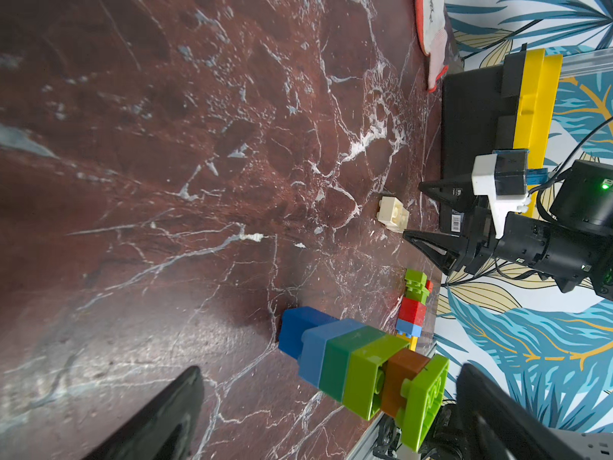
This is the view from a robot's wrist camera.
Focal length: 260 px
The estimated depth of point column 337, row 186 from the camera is 0.269 m.
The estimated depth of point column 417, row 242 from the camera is 0.338 m.
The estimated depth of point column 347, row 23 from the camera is 0.244 m.
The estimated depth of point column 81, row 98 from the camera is 0.119 m.
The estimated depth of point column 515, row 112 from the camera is 0.421 m.
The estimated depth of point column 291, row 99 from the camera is 0.206 m.
